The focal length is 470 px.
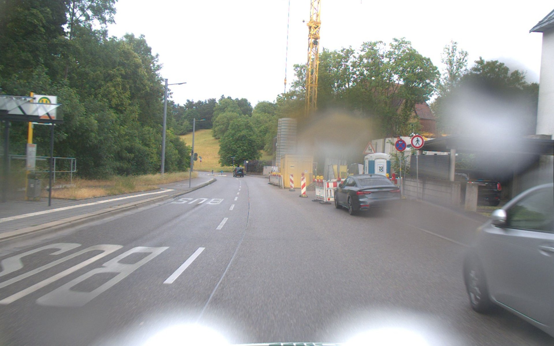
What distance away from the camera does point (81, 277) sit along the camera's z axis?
6393mm

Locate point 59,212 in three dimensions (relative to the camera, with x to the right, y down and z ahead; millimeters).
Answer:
(-6023, 1085, 12608)

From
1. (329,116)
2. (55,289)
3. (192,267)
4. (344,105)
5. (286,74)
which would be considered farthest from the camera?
(329,116)

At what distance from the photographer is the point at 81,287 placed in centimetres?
587

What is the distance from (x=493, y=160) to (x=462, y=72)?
42655 millimetres

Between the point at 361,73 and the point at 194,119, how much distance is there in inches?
1141

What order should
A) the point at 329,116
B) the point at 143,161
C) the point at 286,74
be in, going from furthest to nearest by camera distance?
the point at 329,116, the point at 286,74, the point at 143,161

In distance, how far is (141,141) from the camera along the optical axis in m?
40.6

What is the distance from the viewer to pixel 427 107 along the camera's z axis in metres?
69.1

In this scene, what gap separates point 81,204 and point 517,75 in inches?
2461

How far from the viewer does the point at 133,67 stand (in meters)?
38.7

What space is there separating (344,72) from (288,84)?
24.0 ft

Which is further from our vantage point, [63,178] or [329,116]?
[329,116]

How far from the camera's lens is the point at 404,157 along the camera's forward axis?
2567 cm

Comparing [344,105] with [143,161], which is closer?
[143,161]

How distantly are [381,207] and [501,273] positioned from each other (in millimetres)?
11530

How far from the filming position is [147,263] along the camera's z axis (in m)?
7.43

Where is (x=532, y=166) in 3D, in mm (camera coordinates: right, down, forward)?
(12190, -159, 22668)

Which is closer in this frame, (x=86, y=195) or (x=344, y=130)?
(x=86, y=195)

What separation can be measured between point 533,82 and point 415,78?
98.5 feet

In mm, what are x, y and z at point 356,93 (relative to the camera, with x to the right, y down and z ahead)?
(8679, -8517, 54115)

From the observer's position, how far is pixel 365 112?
6066cm

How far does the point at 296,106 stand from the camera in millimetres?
62701
